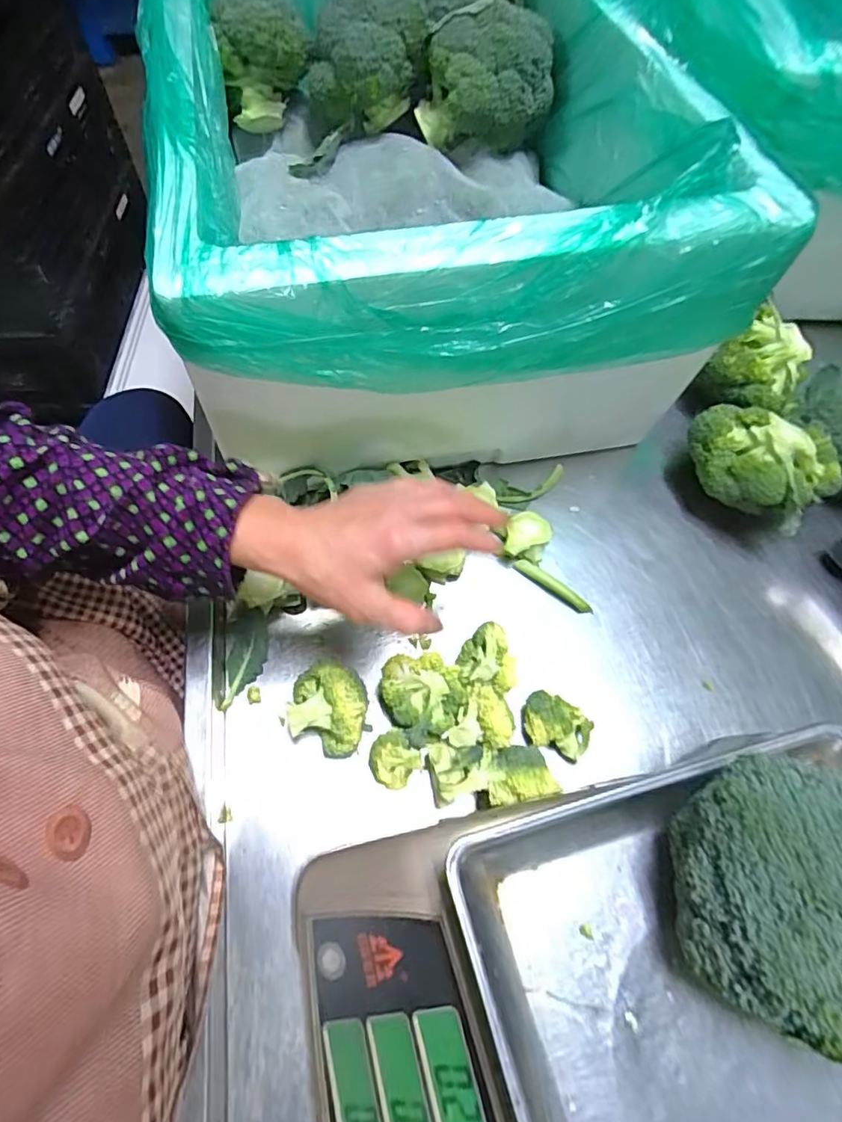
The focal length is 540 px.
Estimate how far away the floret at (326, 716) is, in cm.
41.5
